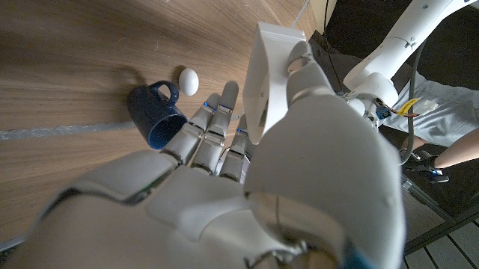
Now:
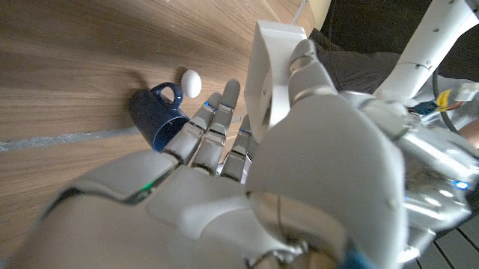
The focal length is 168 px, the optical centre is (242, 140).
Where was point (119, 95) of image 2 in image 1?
[117, 90]
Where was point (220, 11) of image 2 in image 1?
[219, 12]
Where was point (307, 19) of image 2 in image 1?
[308, 20]
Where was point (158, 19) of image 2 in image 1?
[157, 19]
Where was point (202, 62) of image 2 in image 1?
[200, 61]
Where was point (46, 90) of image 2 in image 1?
[46, 83]
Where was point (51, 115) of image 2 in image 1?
[50, 107]
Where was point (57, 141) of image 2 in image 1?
[56, 132]
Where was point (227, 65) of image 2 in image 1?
[225, 64]
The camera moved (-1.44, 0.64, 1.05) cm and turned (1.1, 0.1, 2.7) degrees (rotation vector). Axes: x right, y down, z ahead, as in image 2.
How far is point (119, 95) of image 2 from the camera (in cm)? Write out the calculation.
Match in image 1: (117, 90)
Lens distortion: small
Without the rotation = (117, 90) rotated by (-1.1, -0.1, -2.7) degrees = (115, 99)
Shift in x = 115 - 119 = -4 px, too small to triangulate
Estimated depth ≈ 30.1 cm
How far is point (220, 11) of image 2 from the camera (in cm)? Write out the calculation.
Match in image 1: (219, 12)
Lens distortion: small, but non-square pixels can throw off triangulation
Estimated depth ≈ 35.7 cm
